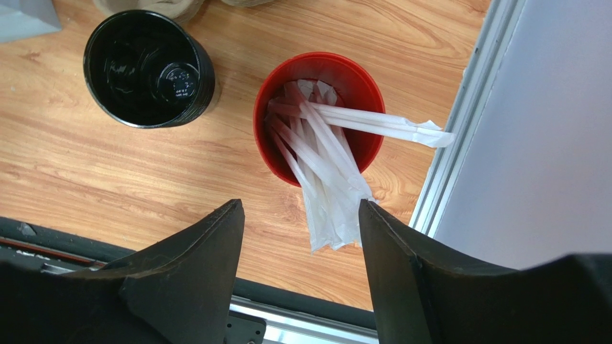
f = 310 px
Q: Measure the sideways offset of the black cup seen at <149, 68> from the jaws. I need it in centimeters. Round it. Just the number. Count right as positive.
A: -15
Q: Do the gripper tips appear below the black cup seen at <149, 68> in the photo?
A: yes
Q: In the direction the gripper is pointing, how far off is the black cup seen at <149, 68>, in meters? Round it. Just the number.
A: 0.19
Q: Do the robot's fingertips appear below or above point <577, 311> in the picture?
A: above
